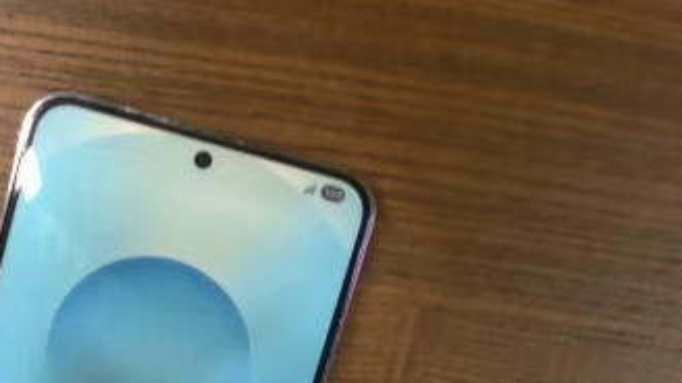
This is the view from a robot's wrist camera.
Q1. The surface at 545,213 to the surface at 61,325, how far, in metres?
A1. 0.104 metres

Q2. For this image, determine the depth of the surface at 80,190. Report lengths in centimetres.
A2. 12.7 centimetres

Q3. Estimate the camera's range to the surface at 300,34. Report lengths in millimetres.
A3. 141 millimetres

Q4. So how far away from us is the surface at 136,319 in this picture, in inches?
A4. 5.1 inches

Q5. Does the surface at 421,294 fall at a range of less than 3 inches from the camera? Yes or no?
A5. No

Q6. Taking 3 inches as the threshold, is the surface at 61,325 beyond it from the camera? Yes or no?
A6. Yes

